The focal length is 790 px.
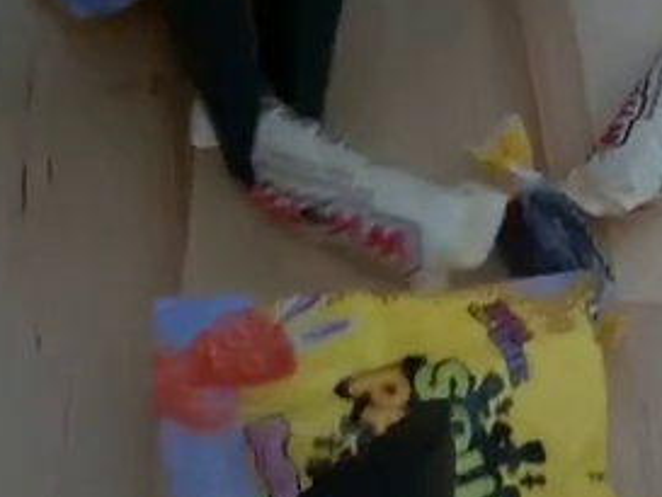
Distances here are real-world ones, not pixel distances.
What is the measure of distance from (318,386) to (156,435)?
3.2cm

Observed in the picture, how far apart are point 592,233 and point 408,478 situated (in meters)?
0.114

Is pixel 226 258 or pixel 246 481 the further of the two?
pixel 226 258

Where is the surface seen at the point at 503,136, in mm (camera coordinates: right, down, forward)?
(40, -26, 182)

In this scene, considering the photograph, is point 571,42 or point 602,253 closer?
point 602,253

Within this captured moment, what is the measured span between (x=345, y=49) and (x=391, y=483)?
13.7 cm

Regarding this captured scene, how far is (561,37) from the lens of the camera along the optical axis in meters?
0.203

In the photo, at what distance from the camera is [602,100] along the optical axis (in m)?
0.194

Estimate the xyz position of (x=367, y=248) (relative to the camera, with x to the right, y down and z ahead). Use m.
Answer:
(0.008, 0.000, 0.161)

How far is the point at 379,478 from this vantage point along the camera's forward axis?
0.079 meters

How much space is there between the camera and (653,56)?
0.665ft

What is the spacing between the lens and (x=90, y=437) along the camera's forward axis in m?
0.149

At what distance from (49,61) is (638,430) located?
0.148m

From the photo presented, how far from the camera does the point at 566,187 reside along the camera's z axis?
172 millimetres

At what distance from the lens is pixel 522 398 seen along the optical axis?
14.1 centimetres

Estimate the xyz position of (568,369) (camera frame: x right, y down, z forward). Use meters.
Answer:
(0.045, 0.023, 0.145)

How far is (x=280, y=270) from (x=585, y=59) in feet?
0.325

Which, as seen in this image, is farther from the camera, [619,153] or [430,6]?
[430,6]

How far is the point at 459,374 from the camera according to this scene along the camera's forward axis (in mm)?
141

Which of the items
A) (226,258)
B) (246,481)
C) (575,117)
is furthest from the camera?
(575,117)

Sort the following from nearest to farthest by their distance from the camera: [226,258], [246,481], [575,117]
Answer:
[246,481], [226,258], [575,117]

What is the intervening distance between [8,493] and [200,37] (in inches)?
3.38

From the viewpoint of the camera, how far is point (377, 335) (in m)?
0.145
